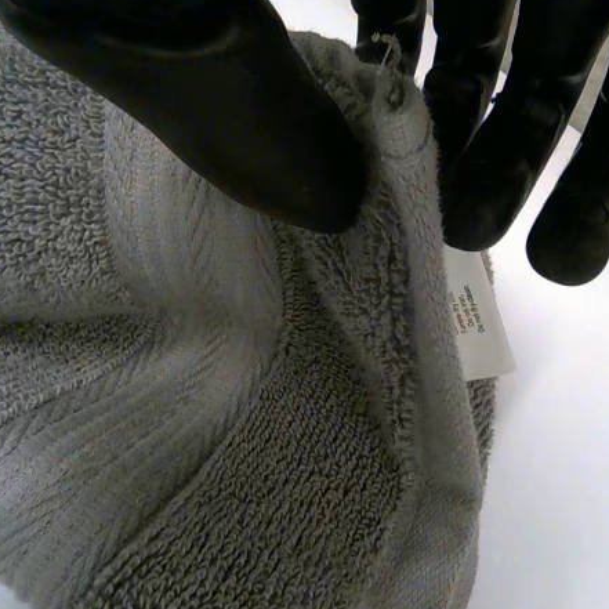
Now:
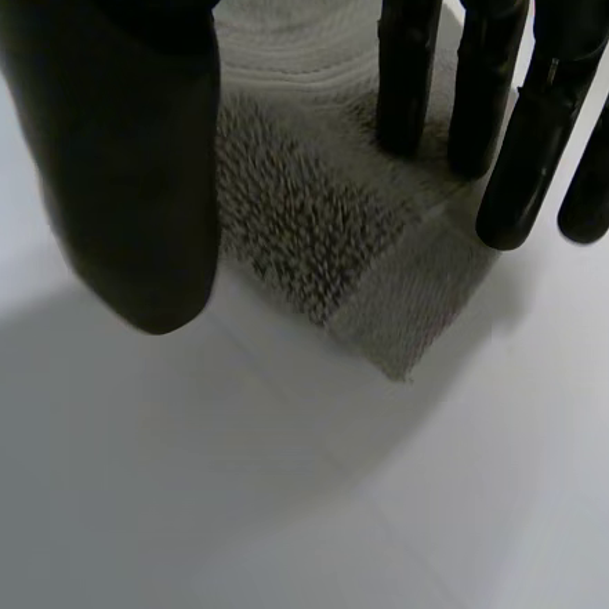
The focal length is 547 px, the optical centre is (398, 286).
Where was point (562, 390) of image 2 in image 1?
[608, 603]
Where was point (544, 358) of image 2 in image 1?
[586, 565]
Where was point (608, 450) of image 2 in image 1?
out of view
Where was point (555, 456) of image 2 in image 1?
out of view
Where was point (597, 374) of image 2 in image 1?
out of view
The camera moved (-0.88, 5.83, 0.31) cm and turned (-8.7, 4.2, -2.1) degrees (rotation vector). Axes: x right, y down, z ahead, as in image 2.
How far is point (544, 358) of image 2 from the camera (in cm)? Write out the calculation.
Match in image 1: (586, 565)
Lens distortion: small
Corrected for the turn = (586, 565) rotated by (8.7, -4.2, 2.1) degrees = (524, 468)
Parallax in y = 468 - 358 = 110 px
Pixels from centre = 468 - 286 = 182 px
Depth = (focal length · move down - pixels from centre · move ahead) / parallax = (547 · 5.83 - 182 · 0.31) / 110 = (3189.01 - 56.42) / 110 = 3132.59 / 110 = 28.5 cm
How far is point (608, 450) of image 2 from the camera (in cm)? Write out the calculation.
Match in image 1: out of view, so can't triangulate
Estimated depth ≈ 26.7 cm
